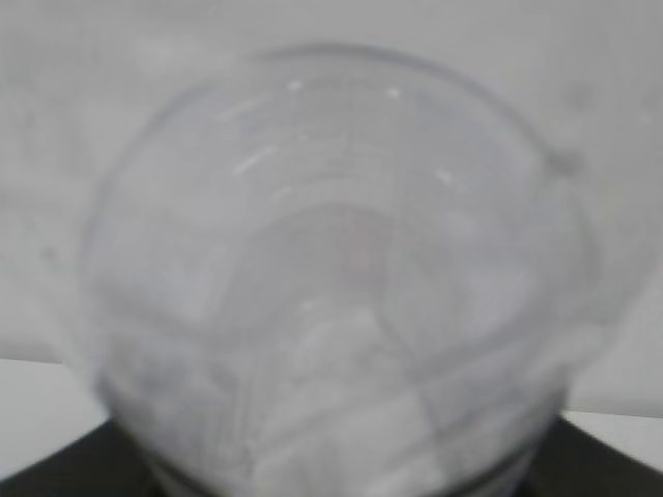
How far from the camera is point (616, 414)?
1.295 feet

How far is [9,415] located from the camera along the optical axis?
37.8 centimetres

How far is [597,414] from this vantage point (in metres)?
0.383

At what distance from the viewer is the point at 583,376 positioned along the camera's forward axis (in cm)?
39.8

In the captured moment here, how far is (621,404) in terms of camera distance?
1.318 ft

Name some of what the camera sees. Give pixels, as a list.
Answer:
- bottle (332,281)

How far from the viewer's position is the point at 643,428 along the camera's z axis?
1.210ft

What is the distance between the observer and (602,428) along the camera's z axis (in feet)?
1.215
